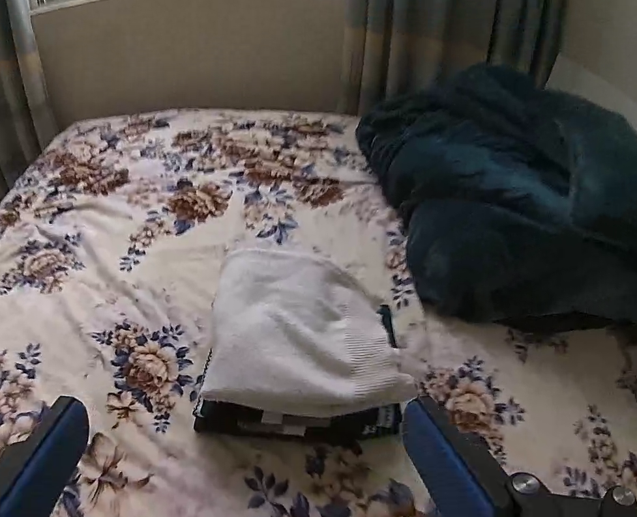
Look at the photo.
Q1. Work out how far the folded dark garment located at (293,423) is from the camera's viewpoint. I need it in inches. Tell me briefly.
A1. Around 22.1 inches.

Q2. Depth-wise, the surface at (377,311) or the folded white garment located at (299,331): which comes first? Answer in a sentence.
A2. It's the folded white garment located at (299,331).

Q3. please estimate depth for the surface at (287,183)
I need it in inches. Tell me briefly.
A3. About 42.5 inches.

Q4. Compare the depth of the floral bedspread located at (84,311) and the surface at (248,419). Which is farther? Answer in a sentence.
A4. The floral bedspread located at (84,311) is more distant.

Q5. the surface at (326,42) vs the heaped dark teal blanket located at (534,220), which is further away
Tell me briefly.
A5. The surface at (326,42), I'd say.

